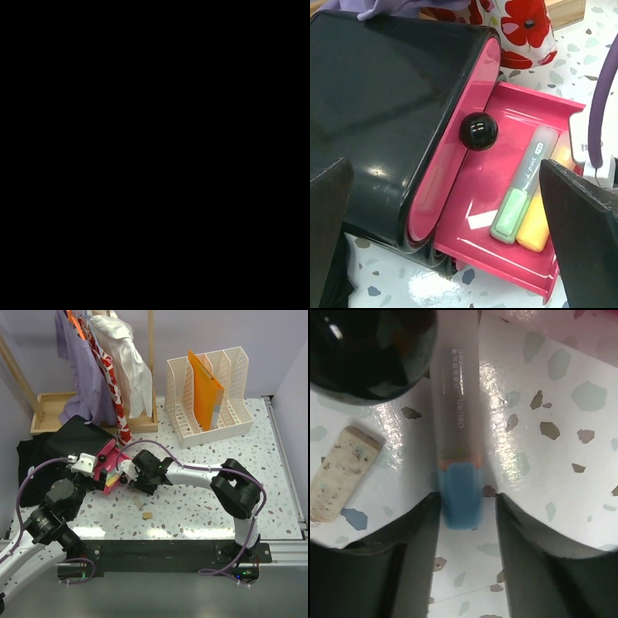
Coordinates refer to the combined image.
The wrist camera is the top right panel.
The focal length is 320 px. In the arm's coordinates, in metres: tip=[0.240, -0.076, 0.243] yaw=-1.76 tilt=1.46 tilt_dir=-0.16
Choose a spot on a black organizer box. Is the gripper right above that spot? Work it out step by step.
Black organizer box: pixel (358, 119)
Spot straight below the gripper: (494, 246)
Offset right in the image ≈ -0.082 m
Offset up in the image ≈ 0.071 m
Image right, in the arm's axes = (cos(yaw), sin(yaw)) = (cos(-1.76), sin(-1.76)) = (-0.188, -0.982)
Image up, in the arm's axes = (-sin(yaw), cos(yaw)) = (0.982, -0.188)
Move = offset right × image right + offset up × image up = -0.082 × (-0.188, -0.982) + 0.071 × (0.982, -0.188) = (0.085, 0.067) m
Target = tip + move = (0.240, -0.076) + (0.085, 0.067) = (0.325, -0.009) m
Distance to move = √(0.085² + 0.067²) = 0.108 m
Lined up (within 0.02 m)? 0.108 ≥ 0.02, so no
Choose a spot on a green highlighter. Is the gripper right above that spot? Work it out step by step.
Green highlighter: pixel (520, 193)
Spot straight below the gripper: (494, 246)
Offset right in the image ≈ 0.027 m
Offset up in the image ≈ 0.041 m
Image right, in the arm's axes = (cos(yaw), sin(yaw)) = (cos(-1.76), sin(-1.76)) = (-0.188, -0.982)
Image up, in the arm's axes = (-sin(yaw), cos(yaw)) = (0.982, -0.188)
Move = offset right × image right + offset up × image up = 0.027 × (-0.188, -0.982) + 0.041 × (0.982, -0.188) = (0.035, -0.034) m
Target = tip + move = (0.240, -0.076) + (0.035, -0.034) = (0.275, -0.110) m
Distance to move = √(0.035² + (-0.034)²) = 0.049 m
Lined up (within 0.02 m)? 0.049 ≥ 0.02, so no
